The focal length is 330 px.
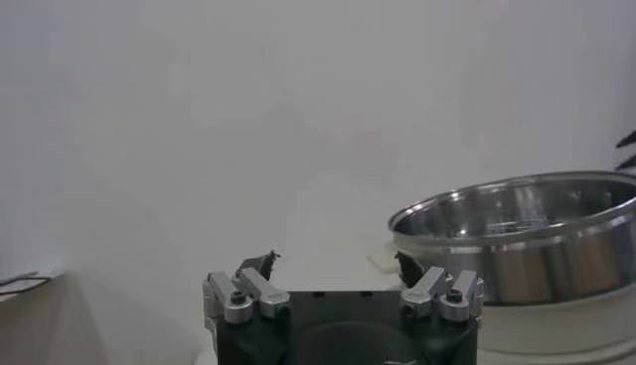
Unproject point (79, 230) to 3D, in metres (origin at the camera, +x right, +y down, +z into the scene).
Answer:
(-0.511, 0.099, 0.686)

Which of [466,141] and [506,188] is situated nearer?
[506,188]

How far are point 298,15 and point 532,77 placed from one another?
543 millimetres

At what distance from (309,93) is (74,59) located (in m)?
0.473

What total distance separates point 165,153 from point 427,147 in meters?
0.561

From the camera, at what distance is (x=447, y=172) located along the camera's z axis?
2.427 ft

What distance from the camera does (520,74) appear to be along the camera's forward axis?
0.733 m

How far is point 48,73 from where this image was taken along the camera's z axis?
2.118ft

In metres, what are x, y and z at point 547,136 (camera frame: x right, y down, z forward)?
(0.542, -0.114, 0.772)

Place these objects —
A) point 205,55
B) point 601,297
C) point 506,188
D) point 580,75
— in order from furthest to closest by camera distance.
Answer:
point 580,75, point 205,55, point 506,188, point 601,297

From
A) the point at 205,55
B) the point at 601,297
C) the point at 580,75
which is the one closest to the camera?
the point at 601,297

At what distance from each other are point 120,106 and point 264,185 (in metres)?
0.332

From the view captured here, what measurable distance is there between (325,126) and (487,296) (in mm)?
458

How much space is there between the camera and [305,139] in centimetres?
68.3

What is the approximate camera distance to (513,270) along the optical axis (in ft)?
0.996

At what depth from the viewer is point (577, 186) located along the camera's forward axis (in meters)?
0.438

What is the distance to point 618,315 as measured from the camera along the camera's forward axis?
29.5 cm

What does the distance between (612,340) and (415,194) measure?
0.451 metres

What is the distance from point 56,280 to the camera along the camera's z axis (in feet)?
2.274

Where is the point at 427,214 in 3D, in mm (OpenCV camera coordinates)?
(176, 50, 532)

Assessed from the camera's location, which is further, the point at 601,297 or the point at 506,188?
the point at 506,188

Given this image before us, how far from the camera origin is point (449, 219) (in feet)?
1.756
